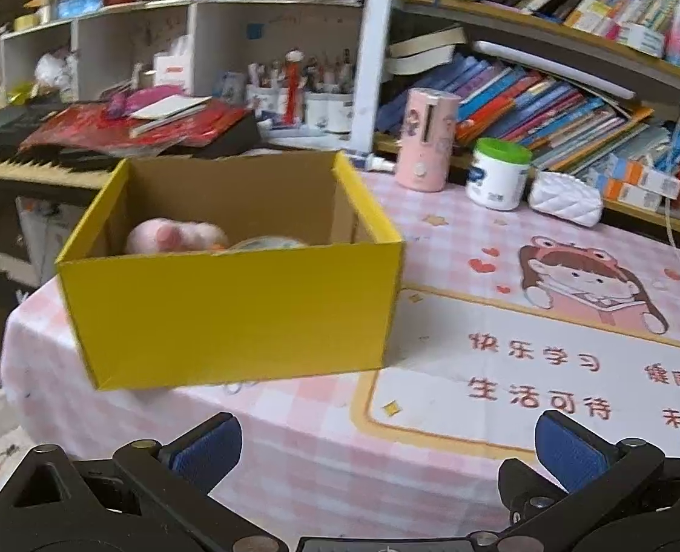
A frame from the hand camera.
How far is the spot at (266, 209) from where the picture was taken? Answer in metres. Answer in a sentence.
The camera sees the spot at (266, 209) at a depth of 0.493 m.
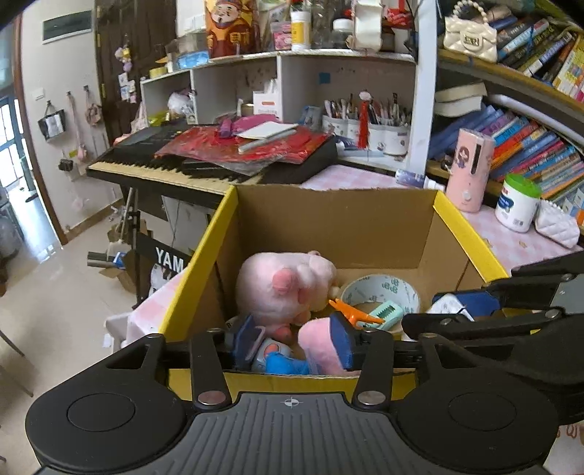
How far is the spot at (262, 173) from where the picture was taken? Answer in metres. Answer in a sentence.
The camera sees the spot at (262, 173) at a depth of 0.562 m.
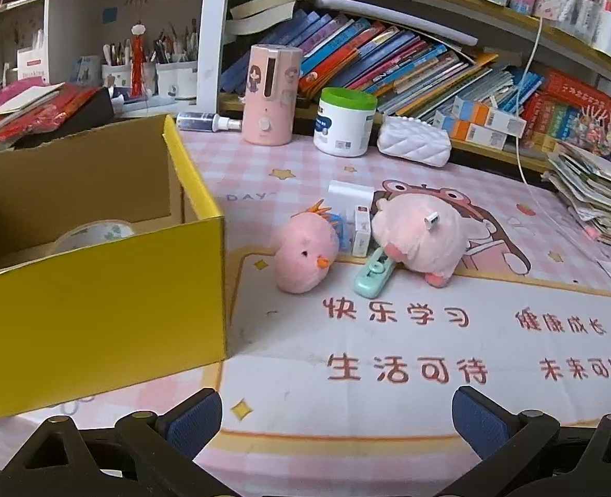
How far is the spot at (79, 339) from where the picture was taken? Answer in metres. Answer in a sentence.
The camera sees the spot at (79, 339) at a depth of 0.196 m.
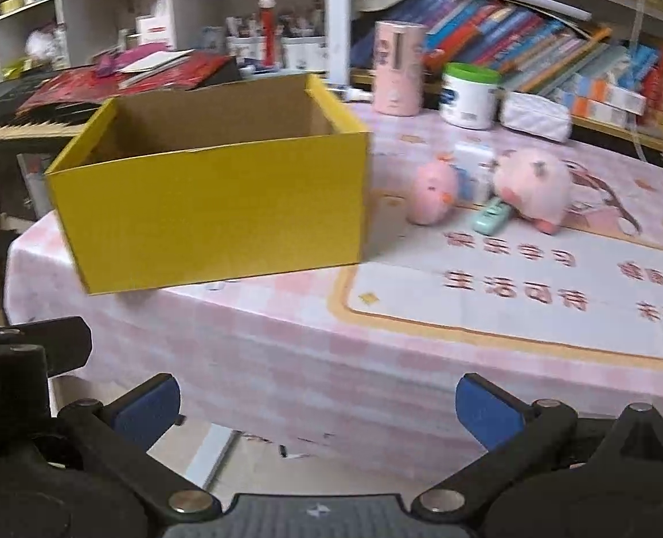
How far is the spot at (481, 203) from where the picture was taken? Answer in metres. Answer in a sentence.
The camera sees the spot at (481, 203) at a depth of 0.458 m.
